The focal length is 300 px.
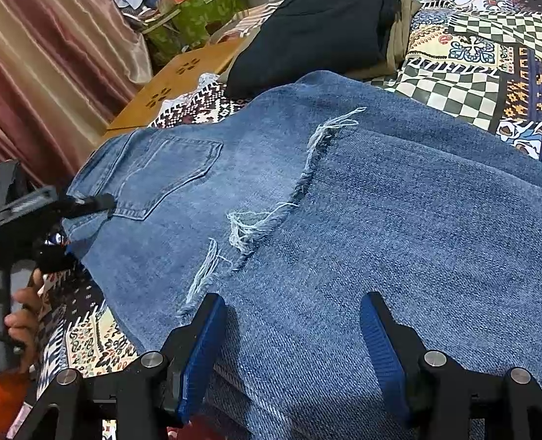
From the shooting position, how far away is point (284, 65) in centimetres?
34.6

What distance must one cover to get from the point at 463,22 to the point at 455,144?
0.853 ft

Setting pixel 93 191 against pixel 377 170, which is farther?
pixel 93 191

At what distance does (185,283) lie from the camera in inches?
6.19

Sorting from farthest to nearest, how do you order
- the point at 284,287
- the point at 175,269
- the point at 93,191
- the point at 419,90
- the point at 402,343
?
the point at 93,191, the point at 419,90, the point at 175,269, the point at 284,287, the point at 402,343

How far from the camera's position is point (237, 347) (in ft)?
0.39

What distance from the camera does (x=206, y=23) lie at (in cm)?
125.0

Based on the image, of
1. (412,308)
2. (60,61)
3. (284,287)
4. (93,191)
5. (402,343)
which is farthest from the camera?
(60,61)

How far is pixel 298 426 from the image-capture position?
91 mm

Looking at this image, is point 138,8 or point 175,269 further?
point 138,8

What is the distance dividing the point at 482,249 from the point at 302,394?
9.4 cm

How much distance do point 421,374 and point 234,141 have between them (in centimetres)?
20.7

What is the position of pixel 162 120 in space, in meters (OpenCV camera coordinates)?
(-0.162, -0.147, 0.414)

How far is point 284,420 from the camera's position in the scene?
9.4cm

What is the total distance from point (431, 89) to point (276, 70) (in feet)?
0.66

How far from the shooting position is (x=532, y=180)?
11.3 centimetres

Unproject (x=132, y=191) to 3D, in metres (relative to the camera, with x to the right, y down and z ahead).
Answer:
(-0.128, -0.027, 0.260)

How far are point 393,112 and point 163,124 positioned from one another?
0.34 metres

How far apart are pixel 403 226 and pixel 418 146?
46mm

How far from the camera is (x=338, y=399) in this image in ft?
0.30

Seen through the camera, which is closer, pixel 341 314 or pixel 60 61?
pixel 341 314

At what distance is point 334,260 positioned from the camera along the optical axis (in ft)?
0.43

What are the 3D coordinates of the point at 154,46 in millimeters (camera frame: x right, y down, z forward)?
(-670, -978, 1420)
